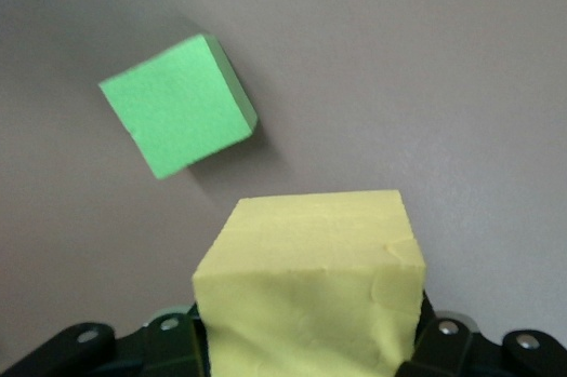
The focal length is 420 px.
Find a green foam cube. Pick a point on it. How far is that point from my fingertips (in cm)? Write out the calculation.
Where the fingertips would meet: pixel (320, 299), depth ≈ 16.4 cm
Green foam cube: pixel (179, 104), depth ≈ 22.4 cm
Ahead = object depth − fingertip depth = 22.4 − 16.4 = 6.0 cm
Right of the fingertips ≈ -7.9 cm
Down from the fingertips ≈ -8.2 cm
Distance = √(ahead² + right² + down²) = √(6.0² + (-7.9)² + (-8.2)²) = 12.9 cm
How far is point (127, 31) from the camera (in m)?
0.27
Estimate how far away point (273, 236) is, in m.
0.13
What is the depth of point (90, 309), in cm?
29.9
